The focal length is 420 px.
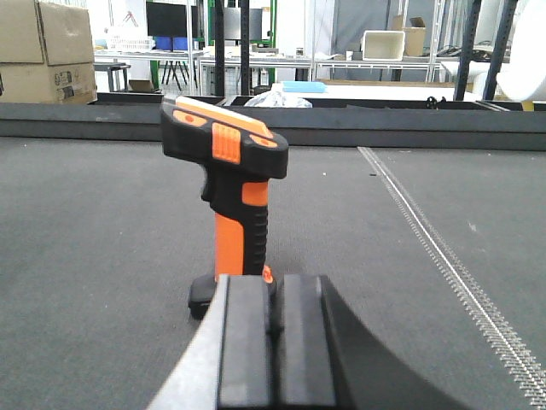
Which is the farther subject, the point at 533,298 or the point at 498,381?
the point at 533,298

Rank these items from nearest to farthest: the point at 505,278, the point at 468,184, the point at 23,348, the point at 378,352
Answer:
1. the point at 378,352
2. the point at 23,348
3. the point at 505,278
4. the point at 468,184

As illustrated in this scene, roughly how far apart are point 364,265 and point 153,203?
320mm

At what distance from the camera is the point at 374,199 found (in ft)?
2.131

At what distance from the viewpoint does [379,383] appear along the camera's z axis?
0.075 metres

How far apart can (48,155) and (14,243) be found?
403 mm

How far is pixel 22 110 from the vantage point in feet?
3.130

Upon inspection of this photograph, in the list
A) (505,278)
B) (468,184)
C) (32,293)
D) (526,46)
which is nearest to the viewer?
(32,293)

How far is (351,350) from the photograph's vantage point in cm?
8.4

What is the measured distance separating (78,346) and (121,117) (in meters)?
0.703

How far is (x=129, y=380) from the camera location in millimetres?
305

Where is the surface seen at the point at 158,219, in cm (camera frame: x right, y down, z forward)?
(-14.9, 3.7, 56.5)

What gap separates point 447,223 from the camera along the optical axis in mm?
572

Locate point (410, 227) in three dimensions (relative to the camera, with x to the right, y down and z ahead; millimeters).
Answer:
(184, 46, 556)

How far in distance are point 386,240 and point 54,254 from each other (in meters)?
0.385

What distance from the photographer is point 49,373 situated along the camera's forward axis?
310 millimetres

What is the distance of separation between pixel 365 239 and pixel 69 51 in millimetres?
919

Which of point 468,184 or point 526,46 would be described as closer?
point 468,184

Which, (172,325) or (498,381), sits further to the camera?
(172,325)

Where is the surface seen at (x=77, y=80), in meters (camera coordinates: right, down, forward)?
(-0.503, -0.292, 1.115)

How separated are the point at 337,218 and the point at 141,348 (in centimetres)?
32.6

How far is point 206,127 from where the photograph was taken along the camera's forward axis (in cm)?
30.0

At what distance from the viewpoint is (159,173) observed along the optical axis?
75.2 centimetres
